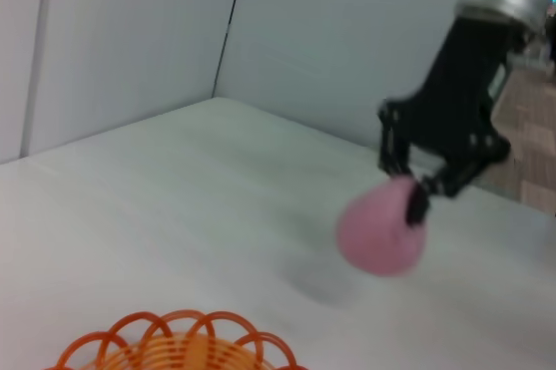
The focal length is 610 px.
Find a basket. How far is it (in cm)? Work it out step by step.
Location: (162, 349)
Edge pixels: (76, 340), (281, 340)
Size in the image = 281 − 76 = 205 px
True size ≈ 10.2 cm
Depth = focal length × true size / size in the image = 610 × 10.2 / 205 = 30.4 cm
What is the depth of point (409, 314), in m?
0.45
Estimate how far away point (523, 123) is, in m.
3.24
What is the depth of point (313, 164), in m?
0.71
